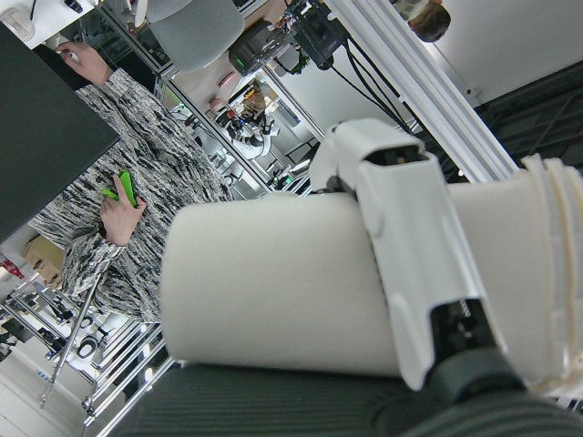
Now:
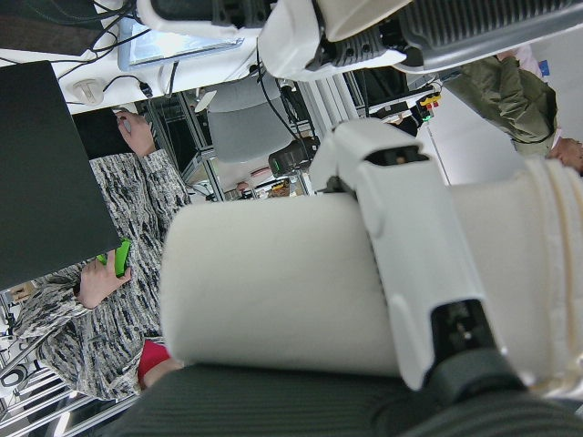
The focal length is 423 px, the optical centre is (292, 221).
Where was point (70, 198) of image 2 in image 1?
[47, 108]
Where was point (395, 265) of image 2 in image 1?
moved
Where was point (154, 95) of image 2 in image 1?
[84, 9]
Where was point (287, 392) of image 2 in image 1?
on the gripper
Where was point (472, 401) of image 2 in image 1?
on the gripper
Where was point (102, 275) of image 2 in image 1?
[120, 210]
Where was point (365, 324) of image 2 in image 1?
moved
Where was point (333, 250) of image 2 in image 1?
moved
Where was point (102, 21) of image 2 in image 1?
out of view
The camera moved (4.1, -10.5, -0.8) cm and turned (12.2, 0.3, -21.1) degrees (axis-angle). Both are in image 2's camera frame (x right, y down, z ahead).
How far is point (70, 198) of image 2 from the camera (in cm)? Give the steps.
Match in image 1: (47, 108)
Lens distortion: small
With the camera's turn undone = (47, 108) rotated by (-12.2, -0.3, 21.1) degrees = (96, 123)
Shift in y = 123 - 198 = -75 px
Pixels from centre = 123 - 221 = -98 px
Depth = (focal length * move down - pixels from centre * move ahead) / shift = (423 * (-10.5) - (-98) * (-0.8)) / (-75) = (-4441.5 - 78.4) / (-75) = -4519.9 / (-75) = 60.3 cm
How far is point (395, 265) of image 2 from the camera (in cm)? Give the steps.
Match in image 1: it moved, so can't triangulate
Depth by eye: about 9.4 cm
